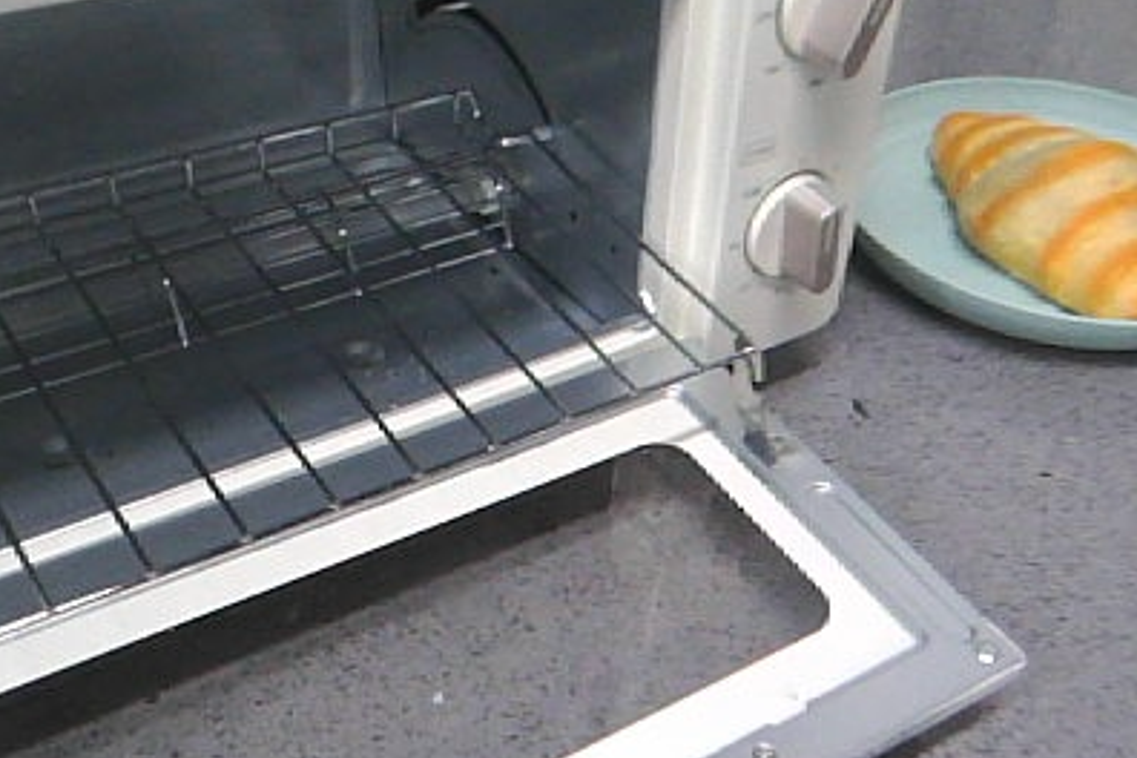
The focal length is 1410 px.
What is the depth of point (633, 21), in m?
0.427
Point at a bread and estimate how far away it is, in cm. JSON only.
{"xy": [1058, 202], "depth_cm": 56.5}
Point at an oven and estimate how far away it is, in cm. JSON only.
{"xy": [285, 282], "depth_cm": 47.7}
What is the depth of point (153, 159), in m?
0.485
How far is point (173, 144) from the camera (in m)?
0.488
